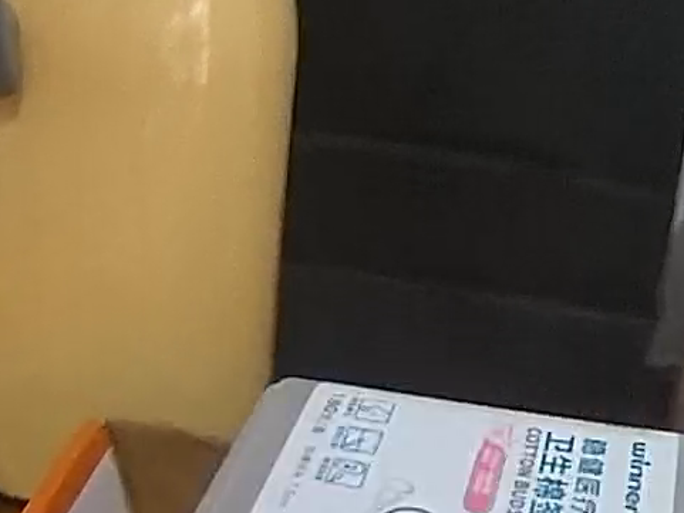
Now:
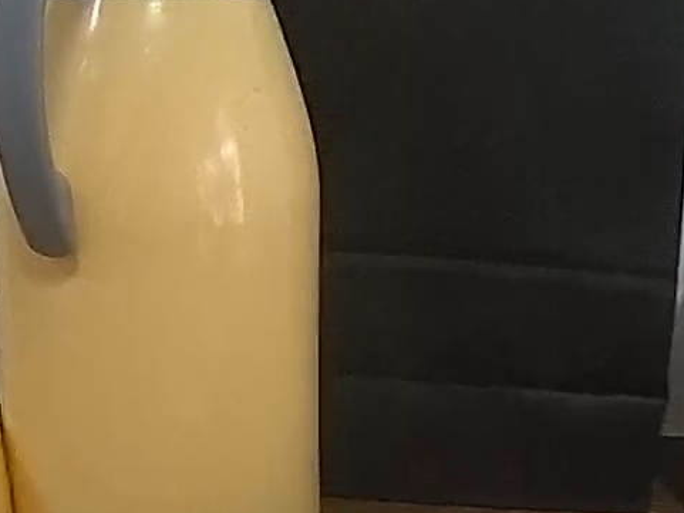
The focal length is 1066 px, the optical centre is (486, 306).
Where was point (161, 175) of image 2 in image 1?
[120, 17]
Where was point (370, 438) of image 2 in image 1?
[334, 334]
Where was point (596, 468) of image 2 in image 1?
[573, 388]
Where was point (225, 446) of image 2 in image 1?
[166, 320]
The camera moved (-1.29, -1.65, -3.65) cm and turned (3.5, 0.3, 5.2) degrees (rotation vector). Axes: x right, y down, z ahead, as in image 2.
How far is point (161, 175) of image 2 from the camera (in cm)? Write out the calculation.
In image 1: (120, 17)
Lens distortion: too large to triangulate
Estimated depth ≈ 36.7 cm
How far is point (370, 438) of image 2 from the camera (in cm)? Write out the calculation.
In image 1: (334, 334)
Lens distortion: small
Corrected for the turn = (334, 334) rotated by (-3.5, -0.3, -5.2) degrees = (334, 413)
Parallax in x = 334 - 370 = -36 px
Pixels from centre = 334 - 486 = -152 px
Depth = (focal length · move right - pixels from centre · move ahead) / parallax = (1066 · (-1.29) - (-152) · (-3.65)) / (-36) = (-1375.14 - 554.8) / (-36) = -1929.94 / (-36) = 53.6 cm
